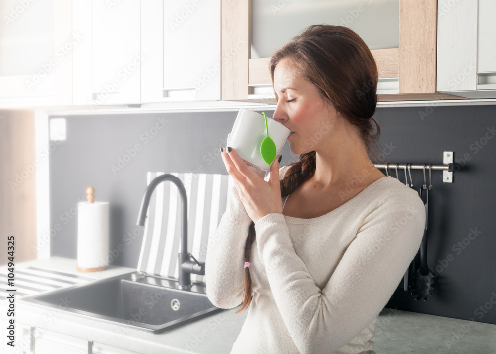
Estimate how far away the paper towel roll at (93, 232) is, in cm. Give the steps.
Opposite edges: (95, 201), (94, 268)
True size ~ 30.9 cm
Size in the image = sqrt((95 - 94)**2 + (268 - 201)**2) = 67 px
Focal length ~ 490 px
Distance from the camera = focal length * true size / size in the image = 490 * 30.9 / 67 = 226.0 cm
